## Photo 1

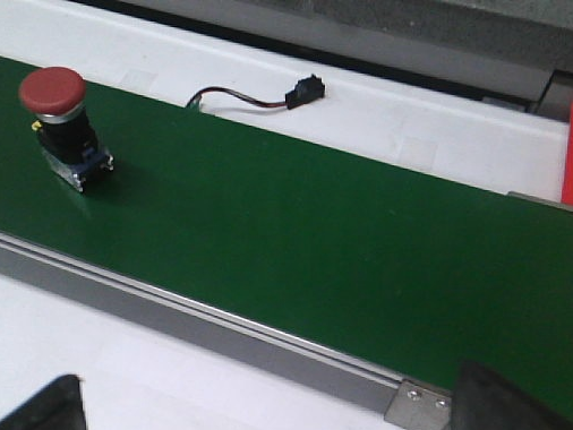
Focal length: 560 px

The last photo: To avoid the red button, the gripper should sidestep right.
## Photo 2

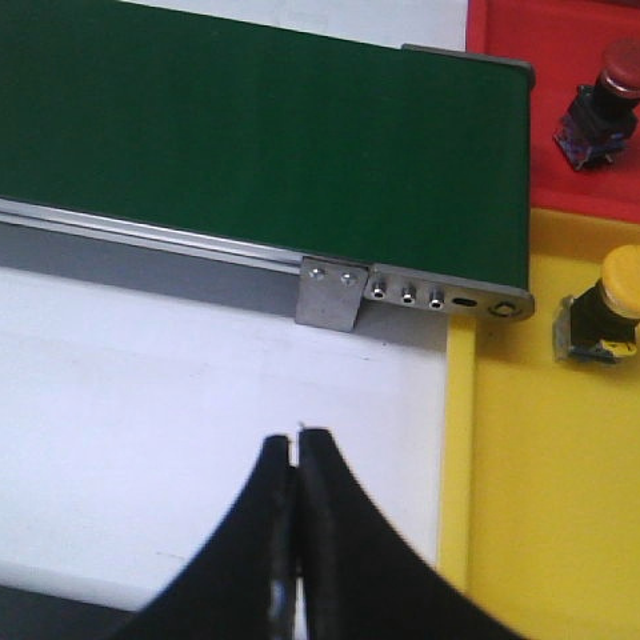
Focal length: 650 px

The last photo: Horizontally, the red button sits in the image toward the right.
